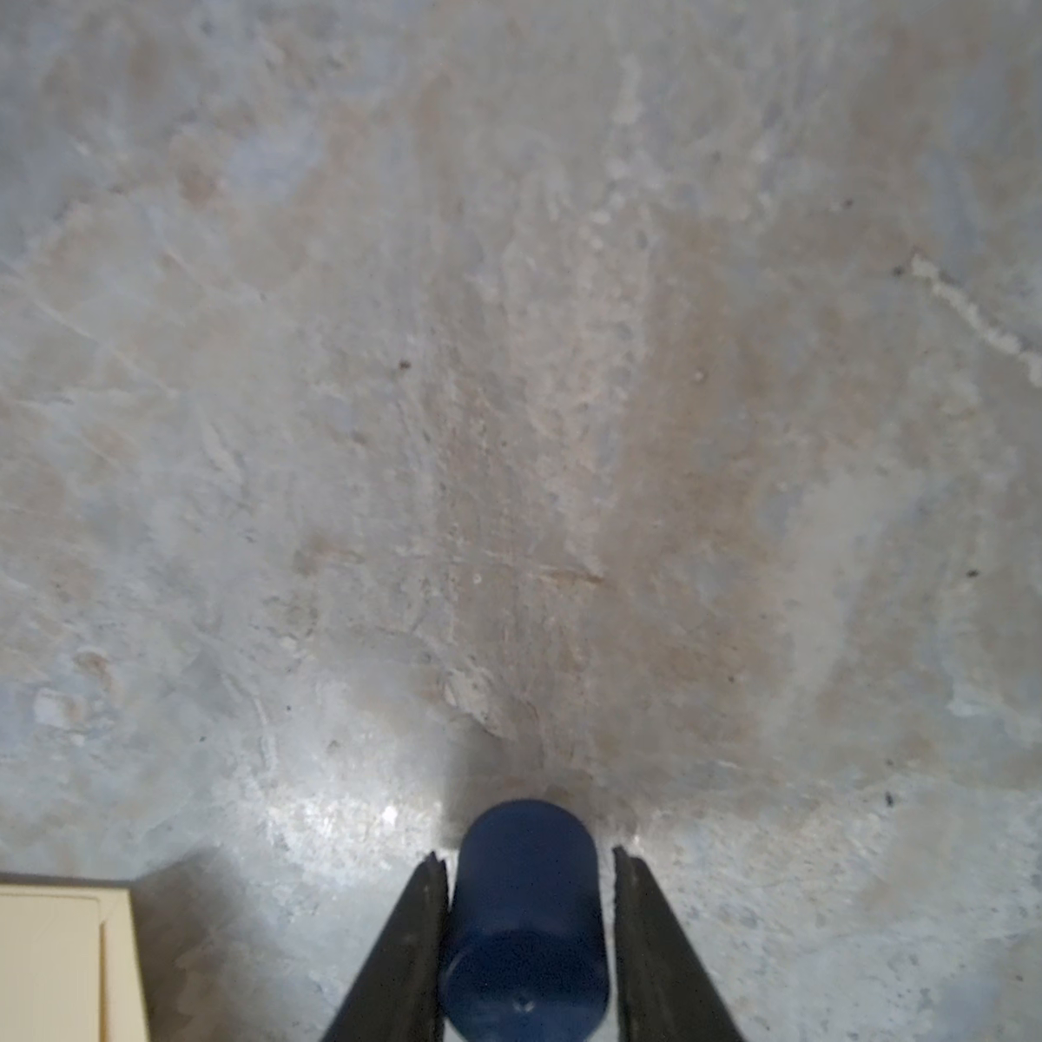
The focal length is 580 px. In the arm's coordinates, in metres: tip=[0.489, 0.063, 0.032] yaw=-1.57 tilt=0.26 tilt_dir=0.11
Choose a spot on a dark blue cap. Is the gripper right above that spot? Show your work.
Dark blue cap: at (527, 901)
Where the gripper would land: (524, 897)
Error right in the picture ~ 0.001 m
Error up in the picture ~ 0.007 m
Picture right, in the arm's axes = (cos(yaw), sin(yaw)) = (cos(-1.57), sin(-1.57)) = (0.001, -1.000)
Picture up, in the arm's axes = (-sin(yaw), cos(yaw)) = (1.000, 0.001)
Move = error right * picture right + error up * picture up = 0.001 * (0.001, -1.000) + 0.007 * (1.000, 0.001) = (0.007, -0.001) m
Goal = tip + move = (0.489, 0.063) + (0.007, -0.001) = (0.496, 0.062) m
Length of the move = sqrt(0.007**2 + (-0.001)**2) = 0.007 m
Lined up (within 0.02 m)? 0.007 < 0.02, so yes
